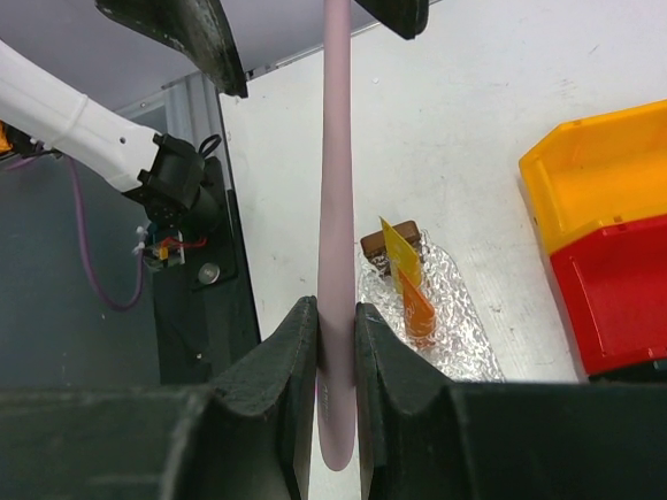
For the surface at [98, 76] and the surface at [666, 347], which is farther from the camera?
the surface at [98, 76]
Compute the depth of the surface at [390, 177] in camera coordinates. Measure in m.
0.583 metres
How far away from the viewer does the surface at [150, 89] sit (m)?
0.782 metres
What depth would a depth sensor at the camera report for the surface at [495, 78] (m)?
0.597 metres
